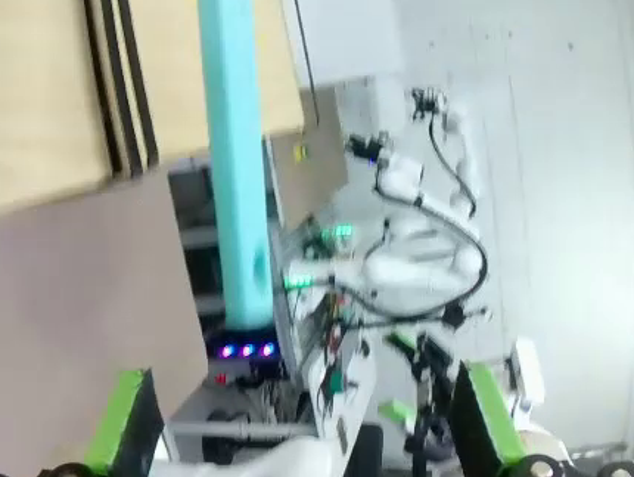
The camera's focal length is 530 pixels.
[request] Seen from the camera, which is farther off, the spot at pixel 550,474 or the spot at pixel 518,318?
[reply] The spot at pixel 518,318
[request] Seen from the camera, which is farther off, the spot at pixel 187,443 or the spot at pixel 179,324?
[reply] The spot at pixel 187,443
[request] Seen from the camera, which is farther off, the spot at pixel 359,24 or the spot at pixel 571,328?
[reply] The spot at pixel 571,328
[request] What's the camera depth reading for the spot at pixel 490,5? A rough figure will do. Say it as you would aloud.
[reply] Two hundred eighty-nine centimetres
